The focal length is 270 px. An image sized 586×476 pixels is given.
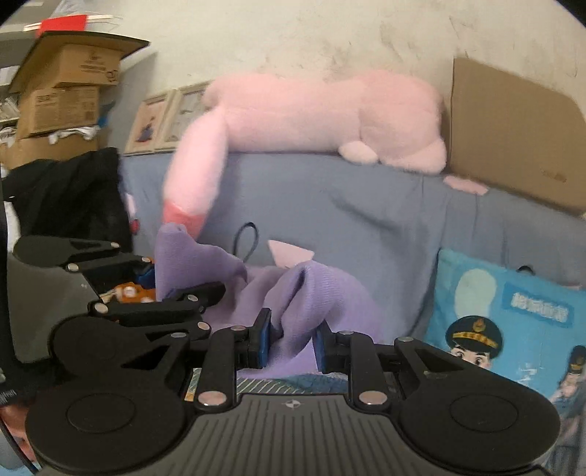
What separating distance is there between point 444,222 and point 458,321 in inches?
7.27

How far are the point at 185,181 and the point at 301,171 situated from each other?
24.9 cm

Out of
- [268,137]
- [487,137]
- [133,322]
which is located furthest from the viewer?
[268,137]

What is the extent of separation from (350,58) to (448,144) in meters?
0.35

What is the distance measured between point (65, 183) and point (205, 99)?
0.49 meters

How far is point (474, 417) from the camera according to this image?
42 mm

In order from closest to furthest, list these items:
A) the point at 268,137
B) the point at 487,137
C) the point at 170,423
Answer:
1. the point at 170,423
2. the point at 487,137
3. the point at 268,137

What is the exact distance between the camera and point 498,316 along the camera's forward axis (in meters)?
0.35

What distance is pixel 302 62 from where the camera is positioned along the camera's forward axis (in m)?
0.63

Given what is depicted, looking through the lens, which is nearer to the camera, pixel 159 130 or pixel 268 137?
pixel 268 137

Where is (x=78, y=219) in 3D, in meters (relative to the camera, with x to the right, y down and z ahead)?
(-0.661, -0.110, 0.650)

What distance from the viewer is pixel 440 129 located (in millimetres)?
465

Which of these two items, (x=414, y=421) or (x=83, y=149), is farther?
(x=83, y=149)

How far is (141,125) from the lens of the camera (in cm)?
87.4

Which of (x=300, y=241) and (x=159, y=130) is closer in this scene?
(x=300, y=241)

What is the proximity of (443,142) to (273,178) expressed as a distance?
0.38 meters

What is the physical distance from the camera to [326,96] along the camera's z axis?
51.8 centimetres

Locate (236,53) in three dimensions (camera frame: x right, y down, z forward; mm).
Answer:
(-180, -653, 695)

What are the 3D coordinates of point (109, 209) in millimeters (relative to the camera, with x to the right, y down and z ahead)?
(-592, -145, 732)

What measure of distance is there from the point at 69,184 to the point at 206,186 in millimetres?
492

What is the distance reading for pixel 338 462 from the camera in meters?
0.04

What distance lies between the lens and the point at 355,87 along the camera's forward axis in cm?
49.9

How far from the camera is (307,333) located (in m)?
0.12
